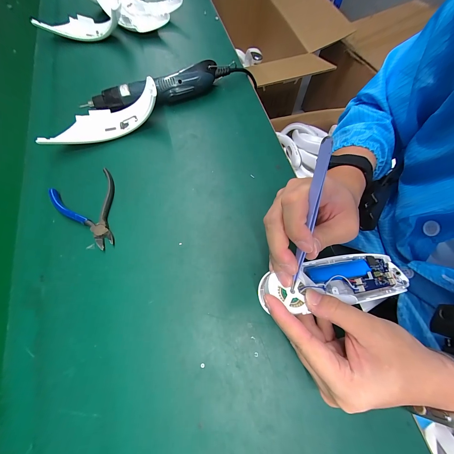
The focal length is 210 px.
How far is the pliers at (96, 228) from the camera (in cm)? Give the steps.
Opposite edges: (103, 168), (103, 251)
Physical size parallel to the image plane: about 11.1 cm
Size in pixels = 251 - 168 = 83 px
Depth = focal length * physical size / size in pixels = 210 * 11.1 / 83 = 28.1 cm
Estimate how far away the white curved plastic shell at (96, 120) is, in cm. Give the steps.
Opposite edges: (37, 144), (153, 79)
Physical size parallel to the image plane: about 20.2 cm
Size in pixels = sqrt((153 - 37)^2 + (144 - 79)^2) = 133 px
Depth = focal length * physical size / size in pixels = 210 * 20.2 / 133 = 31.9 cm
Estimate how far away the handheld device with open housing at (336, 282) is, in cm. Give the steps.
Opposite edges: (257, 297), (400, 270)
Physical size parallel to the image plane: about 16.1 cm
Size in pixels = sqrt((400 - 257)^2 + (297 - 270)^2) = 146 px
Depth = focal length * physical size / size in pixels = 210 * 16.1 / 146 = 23.2 cm
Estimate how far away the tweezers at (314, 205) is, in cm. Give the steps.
Opposite edges: (328, 136), (292, 292)
Physical size parallel to the image plane: about 13.1 cm
Size in pixels = sqrt((328 - 292)^2 + (292 - 136)^2) = 160 px
Depth = focal length * physical size / size in pixels = 210 * 13.1 / 160 = 17.2 cm
